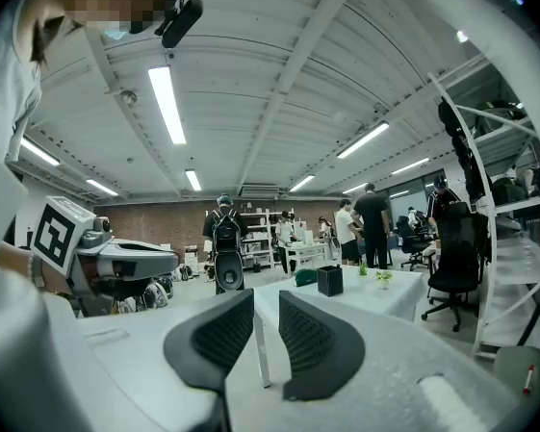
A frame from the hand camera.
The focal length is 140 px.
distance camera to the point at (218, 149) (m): 2.70
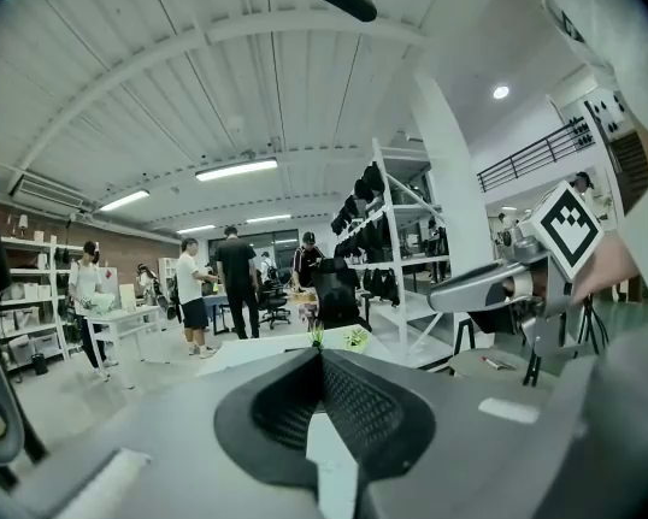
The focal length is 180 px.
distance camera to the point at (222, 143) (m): 2.03
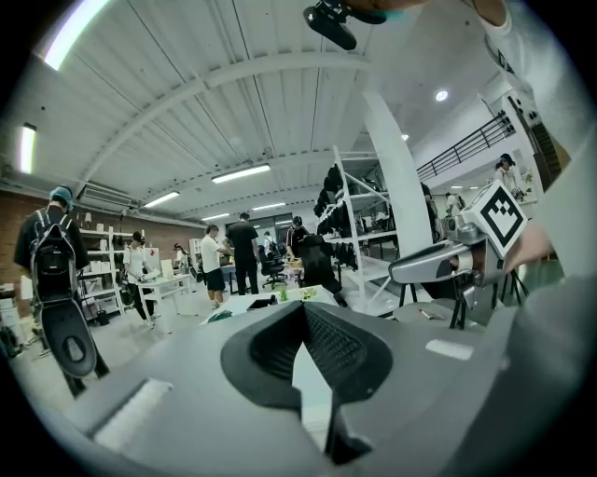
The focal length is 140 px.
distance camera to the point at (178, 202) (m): 3.49
